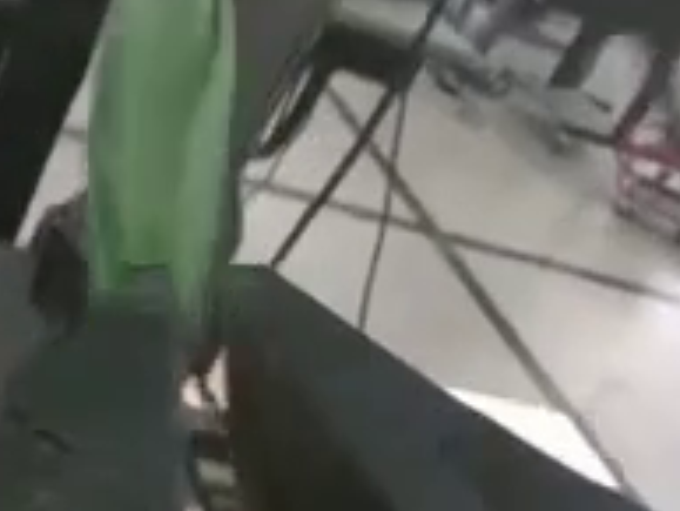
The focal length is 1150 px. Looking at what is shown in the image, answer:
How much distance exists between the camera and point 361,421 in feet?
0.254

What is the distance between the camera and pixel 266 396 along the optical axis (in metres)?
0.091

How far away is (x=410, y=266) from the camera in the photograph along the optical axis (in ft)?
10.339

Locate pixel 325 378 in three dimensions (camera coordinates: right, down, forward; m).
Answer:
(-0.001, 0.008, 0.083)

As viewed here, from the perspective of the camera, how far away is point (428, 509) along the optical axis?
0.220 ft

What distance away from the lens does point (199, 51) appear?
0.111 meters

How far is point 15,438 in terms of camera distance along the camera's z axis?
0.070 metres

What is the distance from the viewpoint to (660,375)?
10.582 feet

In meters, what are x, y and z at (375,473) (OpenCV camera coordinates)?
(0.002, 0.013, 0.071)

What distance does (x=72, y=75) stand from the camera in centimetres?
103.2

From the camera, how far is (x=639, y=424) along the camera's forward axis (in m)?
2.944

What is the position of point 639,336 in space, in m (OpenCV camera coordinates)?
(0.776, 0.203, 3.364)
